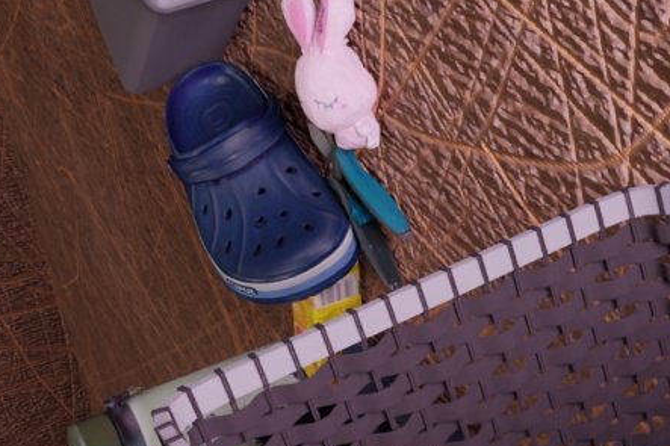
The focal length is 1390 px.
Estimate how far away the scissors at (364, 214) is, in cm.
95.3
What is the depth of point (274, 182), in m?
0.989
